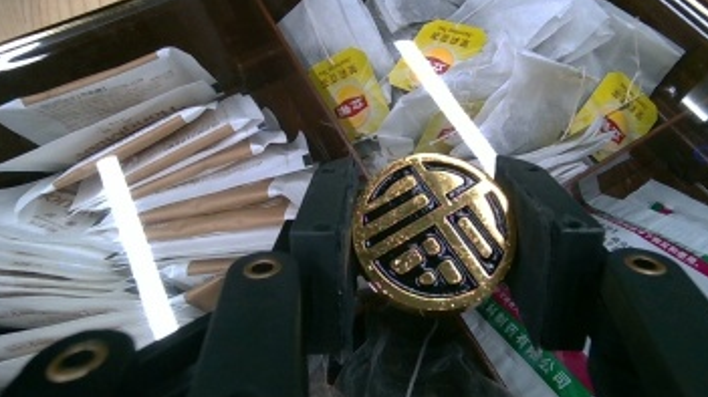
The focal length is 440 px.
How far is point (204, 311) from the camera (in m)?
0.11
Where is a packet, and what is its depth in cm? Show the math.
Location: (45, 115)
Edges: (91, 78), (104, 118)
Size in pixels = √((104 − 91)² + (118 − 78)²) = 42 px
Actual size ≈ 1.4 cm
Distance = focal length × actual size / size in pixels = 440 × 1.4 / 42 = 14.7 cm
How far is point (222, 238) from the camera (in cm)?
12.3
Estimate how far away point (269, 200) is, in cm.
13.4
